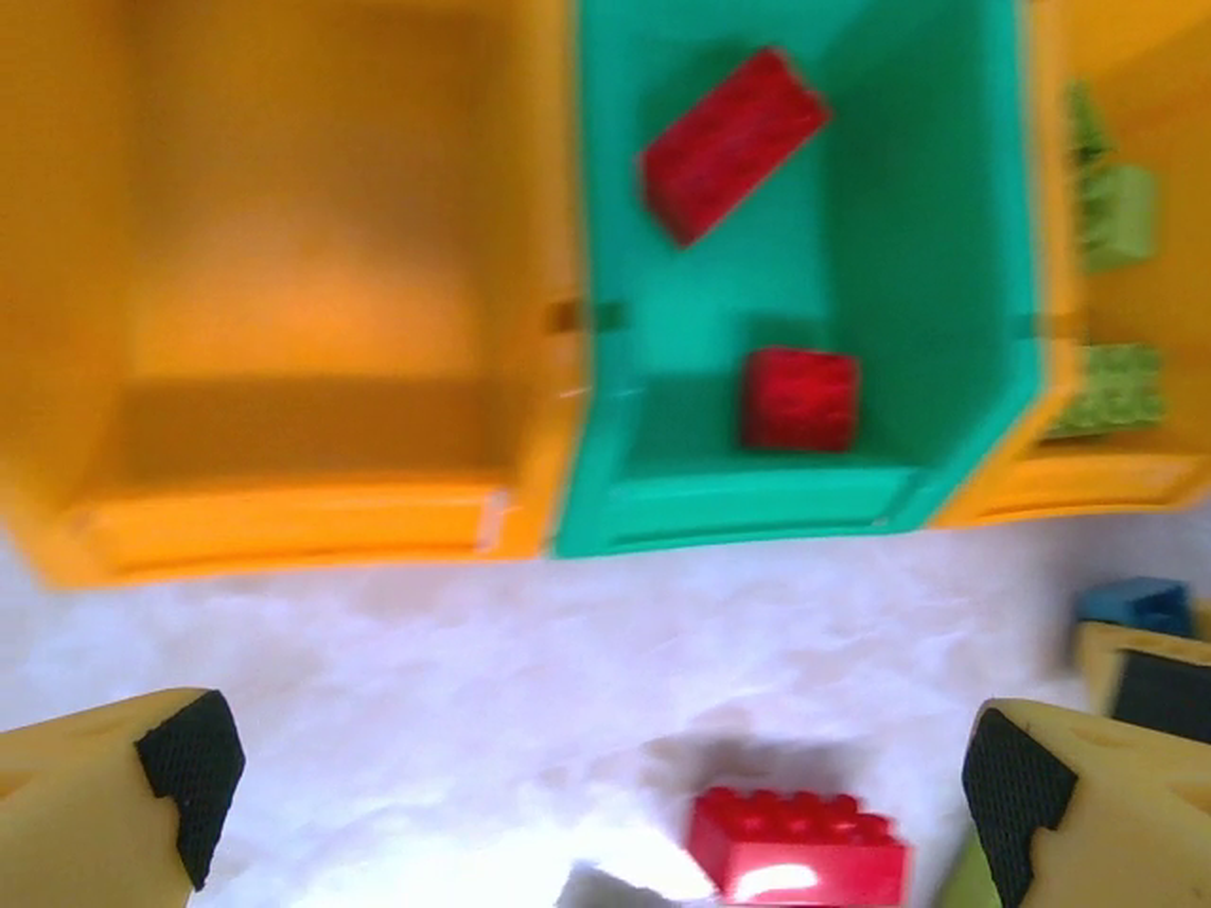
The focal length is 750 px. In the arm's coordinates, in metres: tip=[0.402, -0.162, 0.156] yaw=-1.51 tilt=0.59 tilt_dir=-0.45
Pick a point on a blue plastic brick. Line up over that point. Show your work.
Blue plastic brick: at (1145, 604)
Where the gripper would land: (453, 596)
Gap right in the picture ≈ 0.256 m
Gap up in the picture ≈ -0.010 m
Picture right, in the arm's axes = (cos(yaw), sin(yaw)) = (cos(-1.51), sin(-1.51)) = (0.061, -0.998)
Picture up, in the arm's axes = (-sin(yaw), cos(yaw)) = (0.998, 0.061)
Move = gap right × picture right + gap up × picture up = 0.256 × (0.061, -0.998) + (-0.010) × (0.998, 0.061) = (0.006, -0.256) m
New position = tip + move = (0.402, -0.162) + (0.006, -0.256) = (0.408, -0.418) m
Length of the move = √(0.006² + (-0.256)²) = 0.256 m
Lined up to begin with (within 0.02 m)? 0.256 ≥ 0.02, so no
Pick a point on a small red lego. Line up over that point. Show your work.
Small red lego: at (750, 123)
Where the gripper would land: (453, 596)
Gap right in the picture ≈ 0.086 m
Gap up in the picture ≈ 0.147 m
Picture right, in the arm's axes = (cos(yaw), sin(yaw)) = (cos(-1.51), sin(-1.51)) = (0.061, -0.998)
Picture up, in the arm's axes = (-sin(yaw), cos(yaw)) = (0.998, 0.061)
Move = gap right × picture right + gap up × picture up = 0.086 × (0.061, -0.998) + 0.147 × (0.998, 0.061) = (0.152, -0.077) m
New position = tip + move = (0.402, -0.162) + (0.152, -0.077) = (0.554, -0.239) m
Length of the move = √(0.152² + (-0.077)²) = 0.170 m
Lined up to begin with (within 0.02 m)? 0.170 ≥ 0.02, so no
